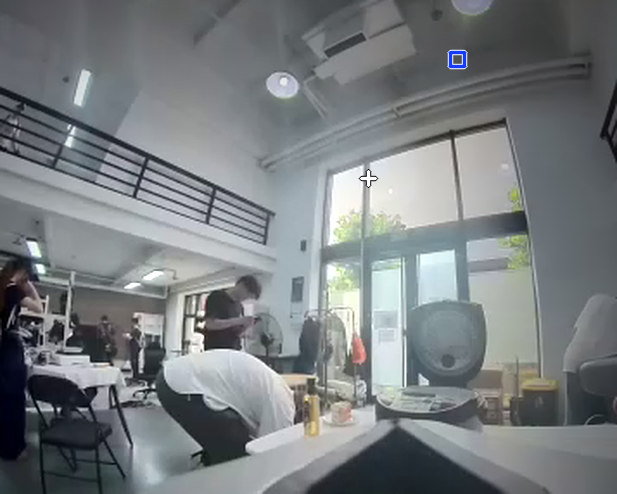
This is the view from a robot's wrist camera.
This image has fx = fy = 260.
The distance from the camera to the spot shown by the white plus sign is 476 centimeters.
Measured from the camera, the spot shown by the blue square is 354 centimeters away.
